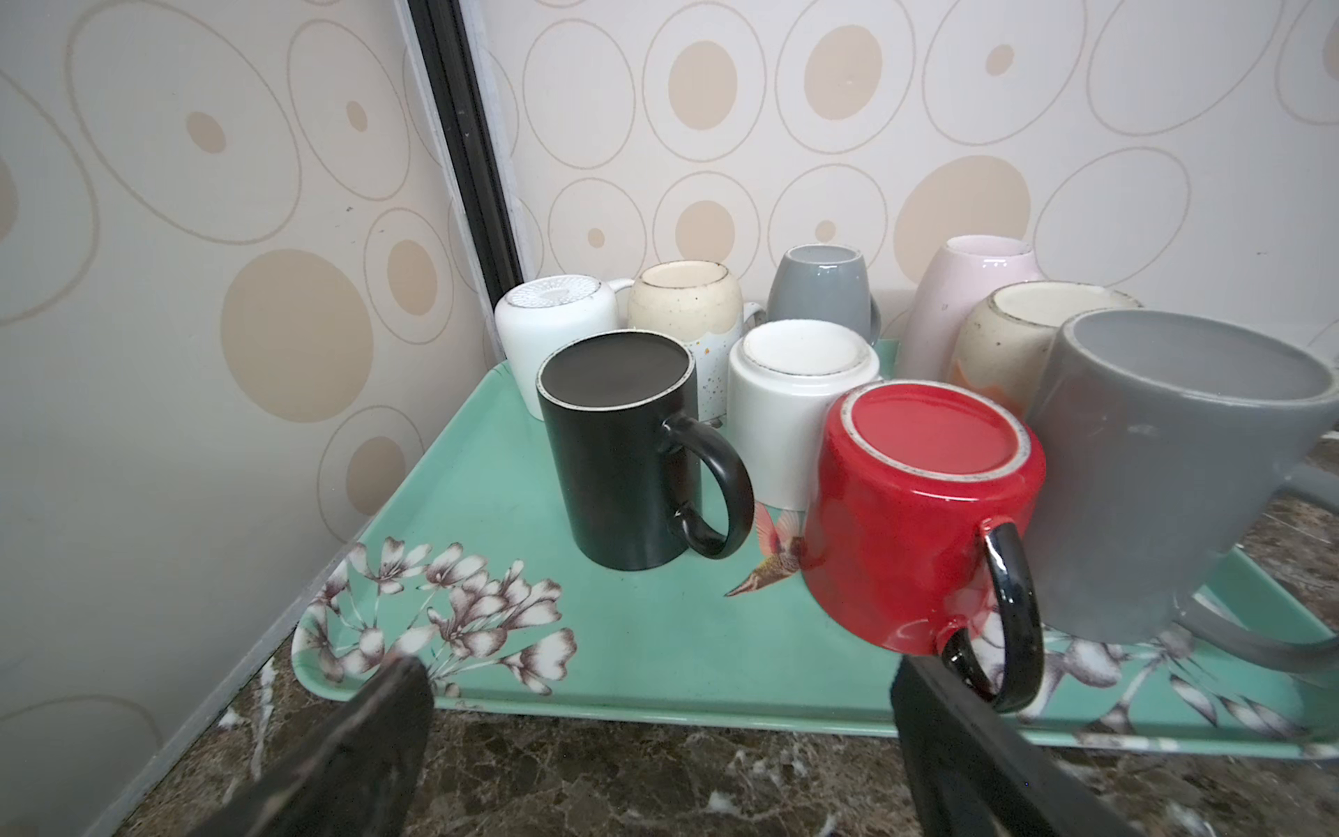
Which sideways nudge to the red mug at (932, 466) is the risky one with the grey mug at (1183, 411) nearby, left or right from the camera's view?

right

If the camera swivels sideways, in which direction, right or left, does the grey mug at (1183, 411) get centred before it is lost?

right

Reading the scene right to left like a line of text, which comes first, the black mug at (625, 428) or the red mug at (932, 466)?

the red mug

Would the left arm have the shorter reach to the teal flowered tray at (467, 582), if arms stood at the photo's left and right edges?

yes

